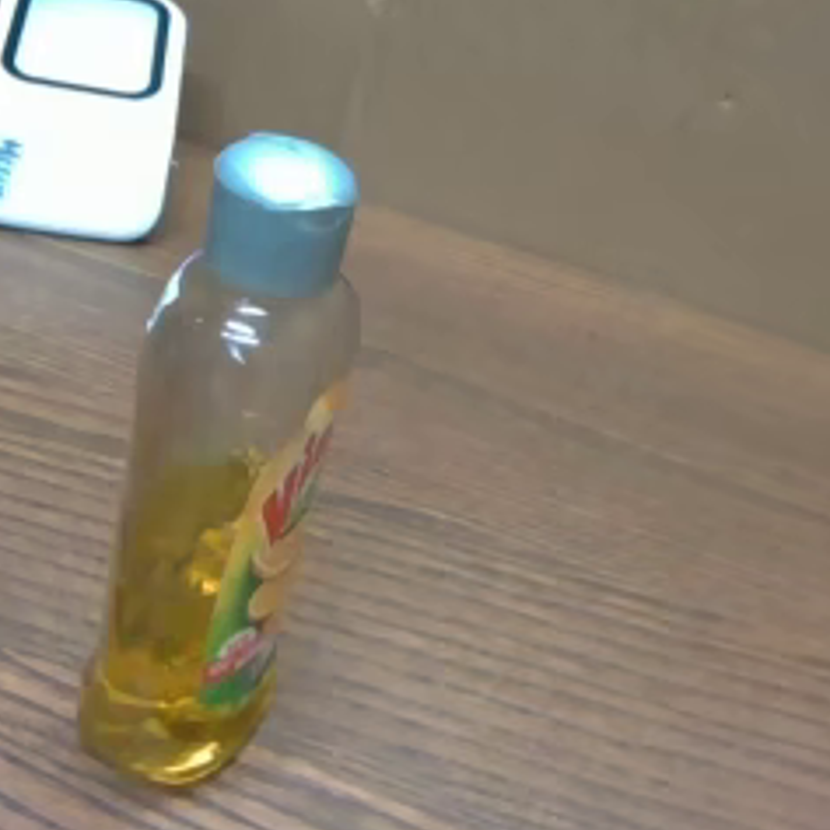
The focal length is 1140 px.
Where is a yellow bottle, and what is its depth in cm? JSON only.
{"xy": [253, 323], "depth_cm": 24.0}
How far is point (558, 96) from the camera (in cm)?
61.0
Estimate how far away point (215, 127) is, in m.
0.661
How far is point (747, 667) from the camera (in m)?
0.382
